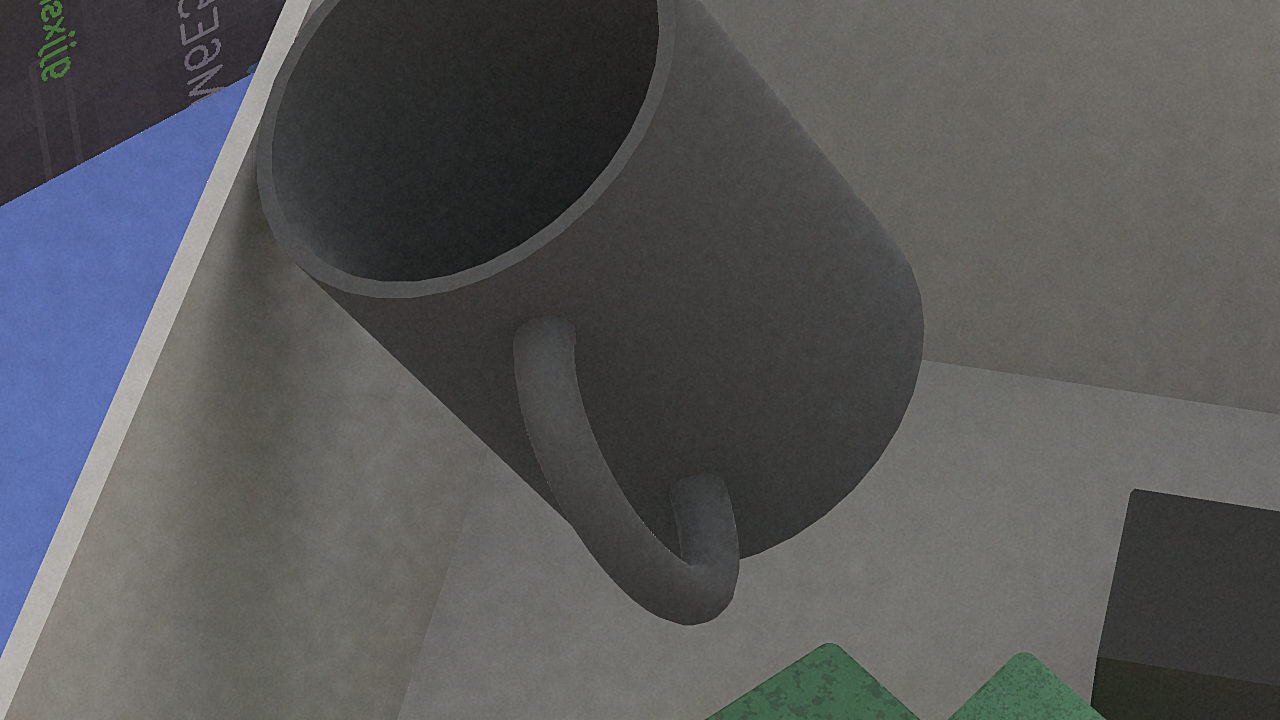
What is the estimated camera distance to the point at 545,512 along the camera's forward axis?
0.890 m

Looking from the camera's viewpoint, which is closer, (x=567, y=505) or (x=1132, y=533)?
(x=567, y=505)

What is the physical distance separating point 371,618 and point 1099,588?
171 millimetres

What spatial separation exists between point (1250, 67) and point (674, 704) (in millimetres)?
185

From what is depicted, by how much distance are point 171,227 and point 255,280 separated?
0.954 ft

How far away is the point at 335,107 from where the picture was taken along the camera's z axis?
67.4 centimetres

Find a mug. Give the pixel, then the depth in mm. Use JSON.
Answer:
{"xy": [626, 303], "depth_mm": 634}

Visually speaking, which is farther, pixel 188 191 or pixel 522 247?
pixel 188 191

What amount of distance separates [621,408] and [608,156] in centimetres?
8.0

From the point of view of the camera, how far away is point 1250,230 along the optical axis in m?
0.871

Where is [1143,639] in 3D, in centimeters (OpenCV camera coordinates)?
(10.0, 5.5, 77.8)

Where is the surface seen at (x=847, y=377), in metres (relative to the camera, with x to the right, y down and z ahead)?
(0.036, 0.003, 0.678)

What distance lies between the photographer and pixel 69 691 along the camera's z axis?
0.602 meters

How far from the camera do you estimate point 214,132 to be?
98.4 centimetres

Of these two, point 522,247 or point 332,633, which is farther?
point 332,633

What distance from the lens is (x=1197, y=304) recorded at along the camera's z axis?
89.1 centimetres

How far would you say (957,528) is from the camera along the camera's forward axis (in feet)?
2.907

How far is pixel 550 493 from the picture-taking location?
690mm
